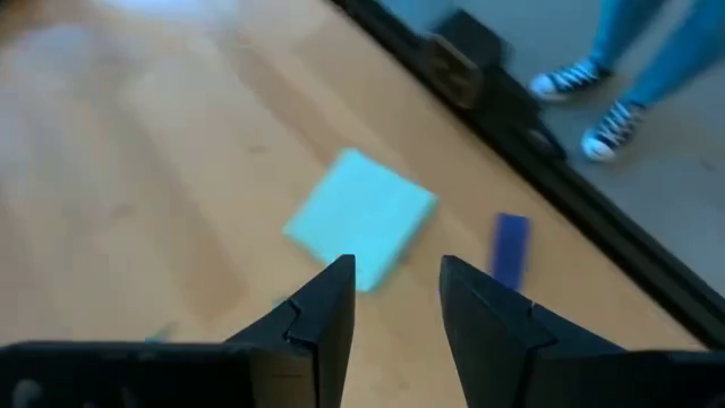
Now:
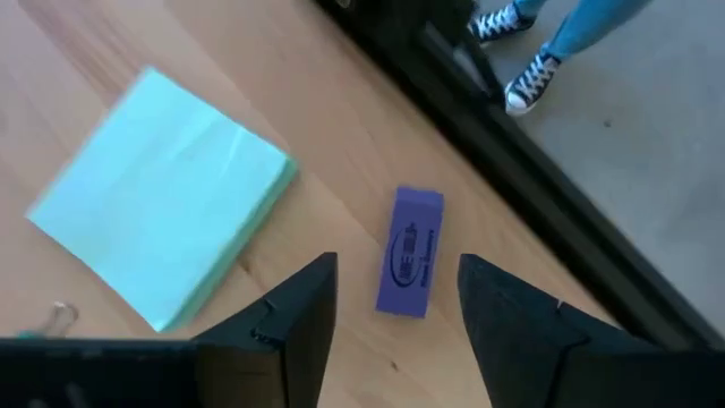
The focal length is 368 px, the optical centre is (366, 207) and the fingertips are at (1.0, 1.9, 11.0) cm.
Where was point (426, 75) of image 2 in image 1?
[514, 144]
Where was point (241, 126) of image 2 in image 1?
[404, 180]
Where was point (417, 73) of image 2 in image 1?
[508, 143]
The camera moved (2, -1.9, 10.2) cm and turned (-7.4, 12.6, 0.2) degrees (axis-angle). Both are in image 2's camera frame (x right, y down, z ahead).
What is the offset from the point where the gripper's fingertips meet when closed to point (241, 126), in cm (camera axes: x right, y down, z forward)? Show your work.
Same point in image 1: (404, 180)
Lens distortion: small
Corrected for the turn = (404, 180) rotated by (7.4, -12.6, -0.2) degrees = (322, 131)
Disparity in x = 322 − 241 = 81 px
Pixels from centre = 322 − 366 = -44 px
Depth = (focal length × move right − pixels from centre × move ahead) ÷ disparity = (368 × 2 − (-44) × 10.2) ÷ 81 = (736 − (-448.8)) ÷ 81 = 1184.8 ÷ 81 = 14.6 cm
Right of the camera = (x − centre x) × depth ÷ focal length = (241 − 366) × 14.6 ÷ 368 = -5.0 cm
Down from the camera = (y − centre y) × depth ÷ focal length = (126 − 207) × 14.6 ÷ 368 = -3.2 cm
Offset = (right, down, depth) − fingertips = (-5.0, -3.2, 14.6) − (1.0, 1.9, 11.0) = (-6.0, -5.1, 3.6) cm
Between the fingers? no
